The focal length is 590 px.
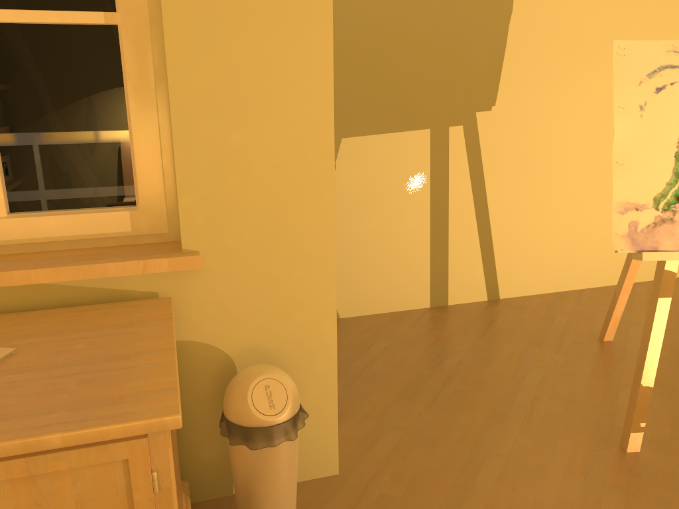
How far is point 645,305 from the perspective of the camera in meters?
3.60

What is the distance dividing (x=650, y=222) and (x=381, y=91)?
1.63 metres

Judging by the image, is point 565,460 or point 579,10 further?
point 579,10

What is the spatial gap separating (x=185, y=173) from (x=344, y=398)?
4.33 feet

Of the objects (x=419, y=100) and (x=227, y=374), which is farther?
(x=419, y=100)

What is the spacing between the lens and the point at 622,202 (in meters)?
2.01

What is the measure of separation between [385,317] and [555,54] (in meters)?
1.83

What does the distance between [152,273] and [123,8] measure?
0.73 m

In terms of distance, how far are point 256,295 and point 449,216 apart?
196 centimetres

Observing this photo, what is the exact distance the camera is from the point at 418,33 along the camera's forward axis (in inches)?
124

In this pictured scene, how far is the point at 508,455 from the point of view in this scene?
2136mm

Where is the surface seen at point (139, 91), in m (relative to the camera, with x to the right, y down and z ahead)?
(-0.57, -0.46, 1.67)

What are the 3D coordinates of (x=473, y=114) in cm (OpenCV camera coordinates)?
(77, -80, 337)

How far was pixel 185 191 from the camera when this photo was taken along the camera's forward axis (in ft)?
5.42

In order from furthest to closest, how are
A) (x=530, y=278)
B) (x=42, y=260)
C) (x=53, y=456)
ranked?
(x=530, y=278), (x=42, y=260), (x=53, y=456)

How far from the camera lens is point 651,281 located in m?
4.06

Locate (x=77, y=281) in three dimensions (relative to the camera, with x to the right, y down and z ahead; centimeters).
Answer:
(-73, 7, 163)

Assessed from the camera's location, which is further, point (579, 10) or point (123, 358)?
point (579, 10)

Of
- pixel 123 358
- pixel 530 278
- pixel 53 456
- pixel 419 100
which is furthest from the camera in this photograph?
pixel 530 278

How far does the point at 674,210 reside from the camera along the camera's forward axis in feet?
6.63

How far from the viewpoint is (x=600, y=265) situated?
12.8ft

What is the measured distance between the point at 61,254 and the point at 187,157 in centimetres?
47

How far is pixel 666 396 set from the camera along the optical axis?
2.53 metres
